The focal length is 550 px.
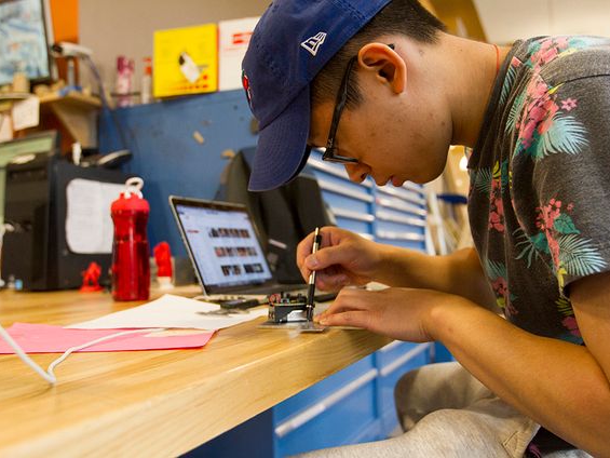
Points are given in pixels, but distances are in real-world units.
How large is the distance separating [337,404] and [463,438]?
3.14ft

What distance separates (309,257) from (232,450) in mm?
315

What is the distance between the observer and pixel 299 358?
0.57 meters

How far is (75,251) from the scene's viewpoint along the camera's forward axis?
1565 millimetres

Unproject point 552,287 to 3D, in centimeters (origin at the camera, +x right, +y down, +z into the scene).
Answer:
(30, 7, 66)

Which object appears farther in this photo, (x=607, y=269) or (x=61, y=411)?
(x=607, y=269)

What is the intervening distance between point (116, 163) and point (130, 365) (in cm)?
143

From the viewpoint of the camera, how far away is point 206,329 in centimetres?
69

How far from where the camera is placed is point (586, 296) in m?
0.49

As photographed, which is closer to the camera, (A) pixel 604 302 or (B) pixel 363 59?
(A) pixel 604 302

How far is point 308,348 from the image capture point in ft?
1.95

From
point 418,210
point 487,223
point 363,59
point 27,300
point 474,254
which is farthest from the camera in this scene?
point 418,210

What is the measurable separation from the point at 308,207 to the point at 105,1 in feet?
3.98

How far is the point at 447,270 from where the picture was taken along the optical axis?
1.02 m

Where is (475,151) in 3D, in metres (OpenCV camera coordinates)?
(0.24, -0.11, 0.79)

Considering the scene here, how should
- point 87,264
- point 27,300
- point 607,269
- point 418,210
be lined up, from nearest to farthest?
point 607,269 → point 27,300 → point 87,264 → point 418,210

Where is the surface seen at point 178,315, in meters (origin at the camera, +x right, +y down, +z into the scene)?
(-0.19, 0.13, 0.82)

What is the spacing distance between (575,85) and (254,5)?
1832mm

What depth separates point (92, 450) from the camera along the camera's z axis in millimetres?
314

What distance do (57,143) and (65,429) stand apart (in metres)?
1.58

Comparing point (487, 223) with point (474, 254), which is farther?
point (474, 254)

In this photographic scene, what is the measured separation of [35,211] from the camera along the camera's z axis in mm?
1526

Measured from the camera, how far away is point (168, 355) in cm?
54
